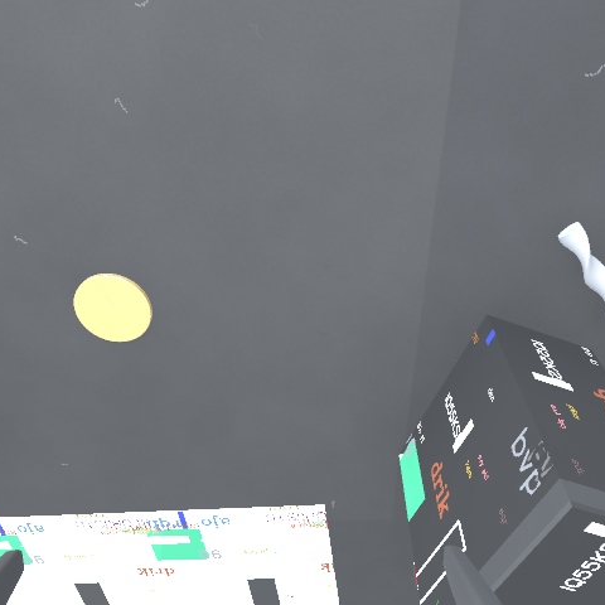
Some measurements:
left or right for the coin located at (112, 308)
Left.
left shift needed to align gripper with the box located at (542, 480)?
No.
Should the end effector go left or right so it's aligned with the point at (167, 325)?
Left.
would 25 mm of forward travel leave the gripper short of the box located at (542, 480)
No.
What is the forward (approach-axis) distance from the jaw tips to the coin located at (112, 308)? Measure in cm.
About 8.3 cm.
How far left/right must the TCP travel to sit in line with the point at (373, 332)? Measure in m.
0.041 m right.
